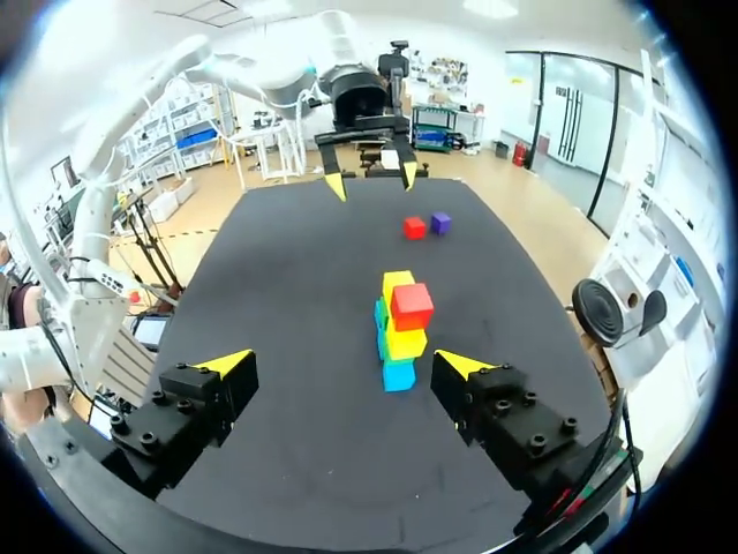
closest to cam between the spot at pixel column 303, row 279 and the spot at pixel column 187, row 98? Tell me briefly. Closer: the spot at pixel column 303, row 279
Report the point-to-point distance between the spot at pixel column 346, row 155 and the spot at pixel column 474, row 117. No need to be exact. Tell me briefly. Close to 269 cm.
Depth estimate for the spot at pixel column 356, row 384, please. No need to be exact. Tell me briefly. Close to 26 cm.
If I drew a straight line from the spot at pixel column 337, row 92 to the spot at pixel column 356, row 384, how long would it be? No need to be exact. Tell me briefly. Somewhere around 35 cm.
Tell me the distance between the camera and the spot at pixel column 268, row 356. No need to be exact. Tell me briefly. Roughly 28 cm from the viewpoint.
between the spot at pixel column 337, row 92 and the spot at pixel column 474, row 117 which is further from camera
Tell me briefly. the spot at pixel column 474, row 117
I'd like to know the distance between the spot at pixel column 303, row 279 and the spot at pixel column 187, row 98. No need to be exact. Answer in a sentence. I'd say 479 cm.
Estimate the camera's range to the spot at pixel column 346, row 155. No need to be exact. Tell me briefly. About 337 cm from the camera.
